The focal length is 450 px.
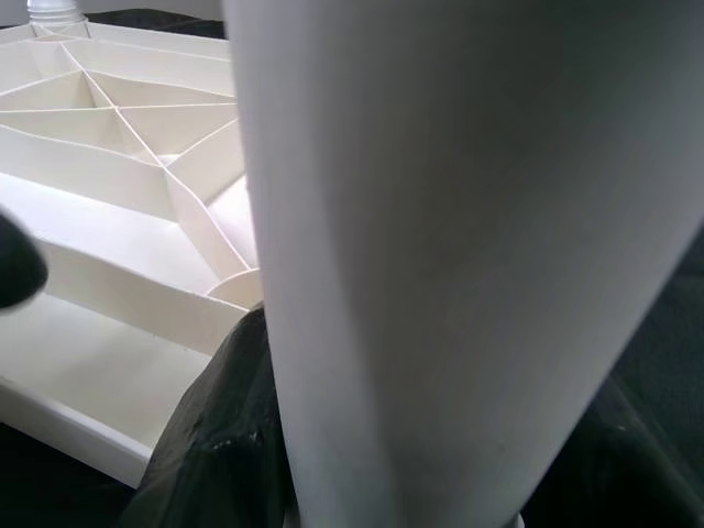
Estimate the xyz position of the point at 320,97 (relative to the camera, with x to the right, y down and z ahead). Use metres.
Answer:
(-0.003, -0.018, 0.049)

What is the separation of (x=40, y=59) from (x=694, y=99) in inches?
15.98

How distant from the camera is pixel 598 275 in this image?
54mm

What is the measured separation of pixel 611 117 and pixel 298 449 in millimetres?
54

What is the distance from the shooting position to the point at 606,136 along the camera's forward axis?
1.80 inches

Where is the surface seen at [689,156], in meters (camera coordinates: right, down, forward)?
(0.037, -0.011, 0.049)

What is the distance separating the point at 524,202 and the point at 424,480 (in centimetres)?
3.6

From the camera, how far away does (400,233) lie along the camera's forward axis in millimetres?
52

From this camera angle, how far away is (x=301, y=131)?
0.169 feet

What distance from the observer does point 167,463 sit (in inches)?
2.14

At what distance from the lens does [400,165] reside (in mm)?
49

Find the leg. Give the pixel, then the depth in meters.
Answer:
(462, 253), 0.052 meters

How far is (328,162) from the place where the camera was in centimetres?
5.2

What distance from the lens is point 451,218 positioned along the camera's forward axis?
5.0 cm

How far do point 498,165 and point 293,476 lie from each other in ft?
0.16
